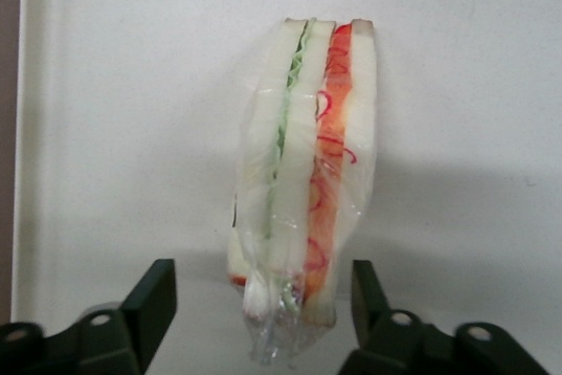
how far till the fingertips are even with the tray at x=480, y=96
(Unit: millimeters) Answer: 62 mm more.
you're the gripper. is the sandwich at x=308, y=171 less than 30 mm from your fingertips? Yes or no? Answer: No
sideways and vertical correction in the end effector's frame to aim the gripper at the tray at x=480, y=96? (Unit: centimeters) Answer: Shift 11.1 cm right and 6.8 cm up.
